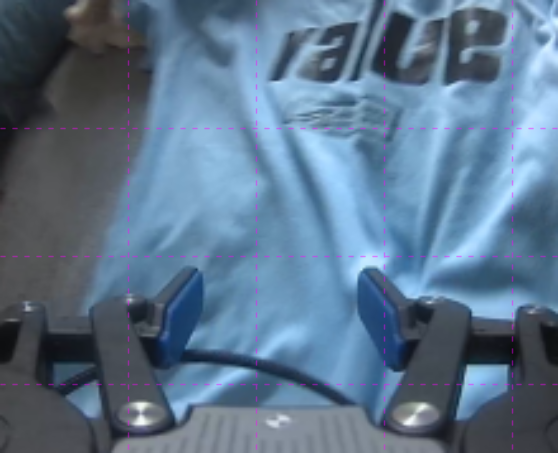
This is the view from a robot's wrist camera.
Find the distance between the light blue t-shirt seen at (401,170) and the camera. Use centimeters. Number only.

20.4

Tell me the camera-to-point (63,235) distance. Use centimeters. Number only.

42.5

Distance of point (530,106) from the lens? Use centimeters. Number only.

16.7

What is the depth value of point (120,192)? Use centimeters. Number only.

37.9

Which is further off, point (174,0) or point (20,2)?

point (20,2)

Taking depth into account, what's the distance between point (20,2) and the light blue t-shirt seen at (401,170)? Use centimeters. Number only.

79.4

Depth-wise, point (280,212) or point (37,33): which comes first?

point (280,212)

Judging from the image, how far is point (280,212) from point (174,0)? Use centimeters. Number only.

29.0

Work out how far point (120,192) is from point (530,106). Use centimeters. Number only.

32.2

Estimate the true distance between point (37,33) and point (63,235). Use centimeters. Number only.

49.3

